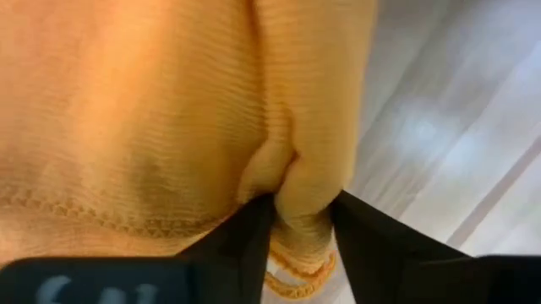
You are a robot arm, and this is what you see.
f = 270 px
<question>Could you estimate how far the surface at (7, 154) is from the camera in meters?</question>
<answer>0.084 m.</answer>
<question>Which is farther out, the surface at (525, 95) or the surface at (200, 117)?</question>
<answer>The surface at (525, 95).</answer>
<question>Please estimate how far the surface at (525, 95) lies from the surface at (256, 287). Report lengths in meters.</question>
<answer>0.126 m.</answer>
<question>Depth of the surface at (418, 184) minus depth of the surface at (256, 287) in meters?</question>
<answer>0.043 m.</answer>
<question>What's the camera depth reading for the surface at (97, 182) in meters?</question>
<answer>0.089 m.</answer>
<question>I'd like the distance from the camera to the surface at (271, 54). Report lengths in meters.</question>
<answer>0.076 m.</answer>
